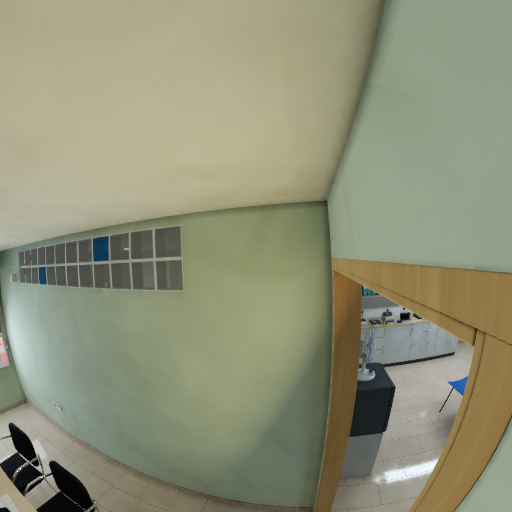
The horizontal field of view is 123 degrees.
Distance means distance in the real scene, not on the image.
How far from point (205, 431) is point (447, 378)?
376.3 centimetres

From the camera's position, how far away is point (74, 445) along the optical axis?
5.107 feet

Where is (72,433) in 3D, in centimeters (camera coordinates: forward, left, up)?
(167.0, 221.1, -213.9)

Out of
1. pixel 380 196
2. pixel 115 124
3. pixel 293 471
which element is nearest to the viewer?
pixel 380 196

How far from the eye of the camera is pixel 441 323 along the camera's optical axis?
0.515ft

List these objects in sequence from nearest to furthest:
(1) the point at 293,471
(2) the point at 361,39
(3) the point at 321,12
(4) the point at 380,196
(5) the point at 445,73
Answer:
(5) the point at 445,73 → (3) the point at 321,12 → (2) the point at 361,39 → (4) the point at 380,196 → (1) the point at 293,471

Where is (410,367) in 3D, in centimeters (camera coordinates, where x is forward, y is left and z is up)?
(331.0, -277.0, -199.9)

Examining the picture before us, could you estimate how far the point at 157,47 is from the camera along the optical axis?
0.644 ft

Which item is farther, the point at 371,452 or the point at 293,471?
the point at 371,452

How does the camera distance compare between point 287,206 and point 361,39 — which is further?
point 287,206

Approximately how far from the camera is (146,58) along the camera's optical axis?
0.691ft

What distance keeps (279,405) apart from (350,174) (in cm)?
123.3

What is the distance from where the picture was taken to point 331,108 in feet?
1.19

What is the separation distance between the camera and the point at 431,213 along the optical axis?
0.18m

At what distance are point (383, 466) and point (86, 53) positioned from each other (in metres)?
3.01

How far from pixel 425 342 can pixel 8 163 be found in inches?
200.38

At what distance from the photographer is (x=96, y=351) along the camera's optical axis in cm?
145.9

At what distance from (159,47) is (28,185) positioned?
677 mm

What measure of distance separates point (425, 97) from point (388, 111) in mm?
100

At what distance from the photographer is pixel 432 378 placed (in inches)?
108.26

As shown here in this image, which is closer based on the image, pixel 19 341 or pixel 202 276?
pixel 202 276

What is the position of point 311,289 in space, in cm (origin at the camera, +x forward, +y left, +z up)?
(113.4, -27.1, -16.4)

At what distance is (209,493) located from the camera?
1.28 meters
